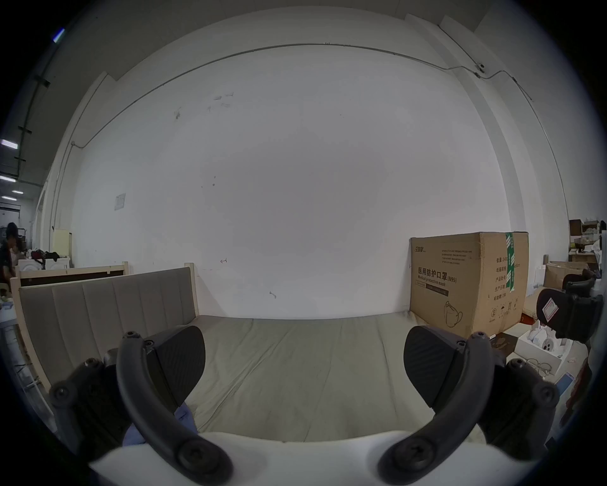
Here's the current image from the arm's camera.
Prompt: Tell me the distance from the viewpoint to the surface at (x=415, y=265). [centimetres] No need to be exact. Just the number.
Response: 102

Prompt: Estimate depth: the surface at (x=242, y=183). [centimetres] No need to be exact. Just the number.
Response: 115

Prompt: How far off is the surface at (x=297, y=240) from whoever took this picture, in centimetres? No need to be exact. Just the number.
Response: 113

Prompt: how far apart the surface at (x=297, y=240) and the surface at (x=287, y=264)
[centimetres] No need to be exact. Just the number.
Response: 16

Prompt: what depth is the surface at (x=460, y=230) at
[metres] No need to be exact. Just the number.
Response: 1.06

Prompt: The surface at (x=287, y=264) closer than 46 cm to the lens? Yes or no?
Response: no

